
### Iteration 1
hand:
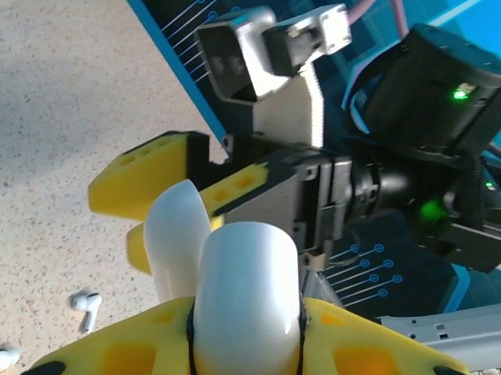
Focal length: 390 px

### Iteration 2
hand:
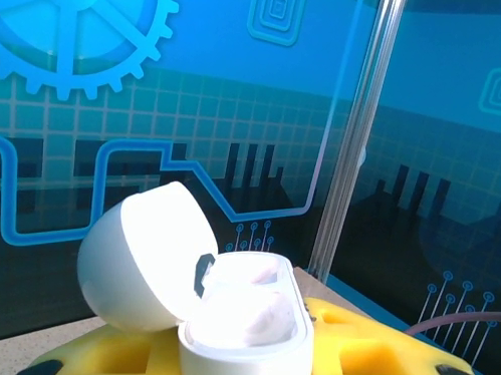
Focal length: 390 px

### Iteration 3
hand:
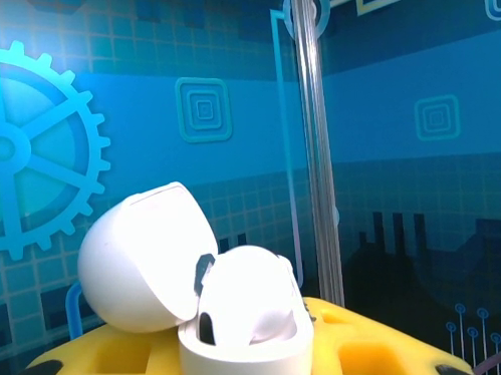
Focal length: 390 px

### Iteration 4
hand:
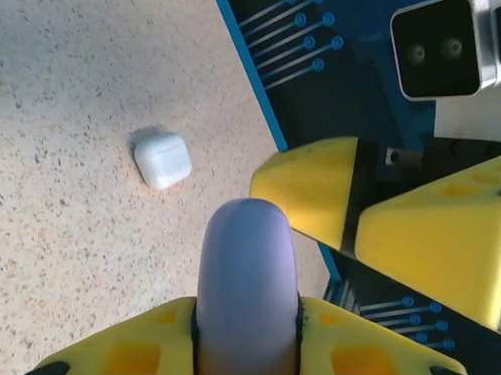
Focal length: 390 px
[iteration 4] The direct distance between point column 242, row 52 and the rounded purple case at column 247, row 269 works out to 595 mm.
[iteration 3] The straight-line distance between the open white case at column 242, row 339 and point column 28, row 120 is 552 mm.

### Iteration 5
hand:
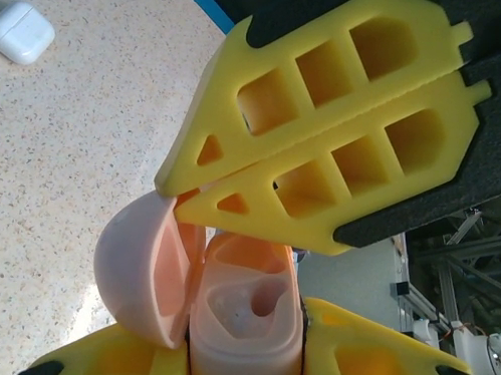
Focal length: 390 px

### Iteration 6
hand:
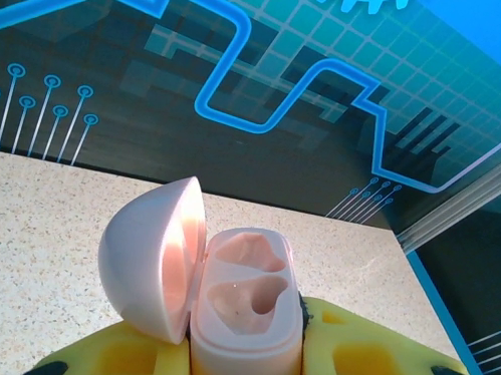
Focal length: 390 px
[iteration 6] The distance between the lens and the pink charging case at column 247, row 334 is 69 mm.
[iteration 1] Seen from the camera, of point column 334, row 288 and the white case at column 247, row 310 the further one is point column 334, row 288.
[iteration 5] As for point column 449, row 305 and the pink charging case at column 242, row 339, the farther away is point column 449, row 305.
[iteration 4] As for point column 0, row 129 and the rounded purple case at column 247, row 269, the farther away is point column 0, row 129.
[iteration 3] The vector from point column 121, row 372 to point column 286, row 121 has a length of 790 mm.
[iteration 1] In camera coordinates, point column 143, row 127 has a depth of 512 mm.
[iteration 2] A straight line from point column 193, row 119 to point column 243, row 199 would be 198 mm long.
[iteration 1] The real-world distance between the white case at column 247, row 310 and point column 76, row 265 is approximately 316 mm.
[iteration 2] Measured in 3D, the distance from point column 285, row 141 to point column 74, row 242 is 420 mm.
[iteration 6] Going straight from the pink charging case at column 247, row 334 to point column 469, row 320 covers 928 mm.
